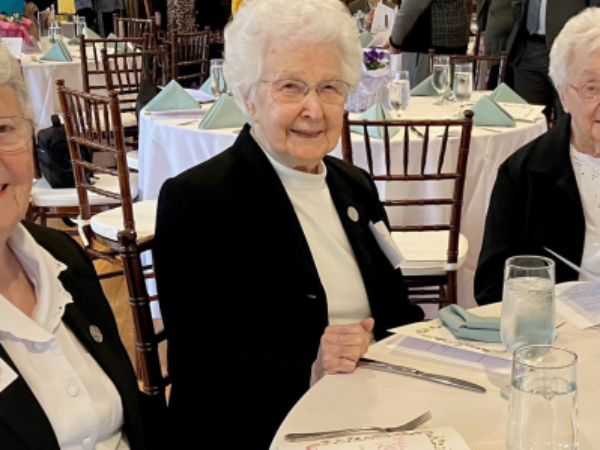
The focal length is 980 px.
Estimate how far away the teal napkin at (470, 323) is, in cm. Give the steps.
Opposite edges: (438, 316), (499, 334)
Physical span across the line of sight ≈ 11.7 cm
Span in pixels = √((499 - 438)² + (334 - 316)²) = 64 px
Distance = focal length · physical span / span in pixels = 980 · 11.7 / 64 = 179.2 cm
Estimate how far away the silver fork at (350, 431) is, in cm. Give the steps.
Opposite edges: (285, 440), (430, 419)
Physical span across the line of sight ≈ 21.0 cm
Span in pixels = √((430 - 285)² + (440 - 419)²) = 147 px
Distance = focal length · physical span / span in pixels = 980 · 21.0 / 147 = 140.0 cm
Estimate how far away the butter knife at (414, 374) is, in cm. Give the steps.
Opposite edges: (358, 360), (485, 389)
Physical span across the line of sight ≈ 21.5 cm
Span in pixels = √((485 - 358)² + (389 - 360)²) = 130 px
Distance = focal length · physical span / span in pixels = 980 · 21.5 / 130 = 162.1 cm
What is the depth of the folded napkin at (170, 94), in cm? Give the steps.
Opposite edges: (141, 108), (200, 104)
Physical span across the line of sight ≈ 25.2 cm
Span in pixels = √((200 - 141)² + (108 - 104)²) = 59 px
Distance = focal length · physical span / span in pixels = 980 · 25.2 / 59 = 418.6 cm
